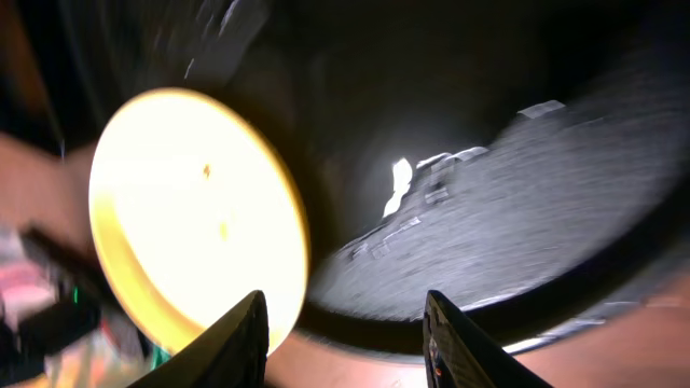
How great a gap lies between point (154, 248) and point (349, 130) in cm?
20.5

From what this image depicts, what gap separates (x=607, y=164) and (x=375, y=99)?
0.304ft

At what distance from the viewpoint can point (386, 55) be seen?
0.494 feet

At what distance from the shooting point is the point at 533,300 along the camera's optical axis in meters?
0.153

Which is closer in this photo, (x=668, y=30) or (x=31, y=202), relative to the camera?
(x=668, y=30)

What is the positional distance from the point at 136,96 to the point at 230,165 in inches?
4.10

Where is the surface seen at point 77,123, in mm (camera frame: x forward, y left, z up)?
(278, 213, 55)

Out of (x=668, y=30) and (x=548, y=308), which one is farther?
(x=548, y=308)

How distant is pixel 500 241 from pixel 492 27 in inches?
3.42

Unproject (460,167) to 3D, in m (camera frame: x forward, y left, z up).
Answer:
(0.150, -0.051, 0.011)

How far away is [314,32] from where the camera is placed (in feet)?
0.540

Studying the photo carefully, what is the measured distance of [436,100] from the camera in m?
0.146

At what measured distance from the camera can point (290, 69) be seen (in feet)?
0.585

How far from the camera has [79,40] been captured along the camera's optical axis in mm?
261

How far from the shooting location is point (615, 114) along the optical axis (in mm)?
117

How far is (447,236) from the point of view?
16.5 cm

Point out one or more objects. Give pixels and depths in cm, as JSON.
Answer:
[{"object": "tray", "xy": [518, 216], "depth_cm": 14.5}, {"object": "plate", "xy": [193, 216], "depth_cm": 24.9}]

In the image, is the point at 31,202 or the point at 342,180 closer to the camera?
the point at 342,180
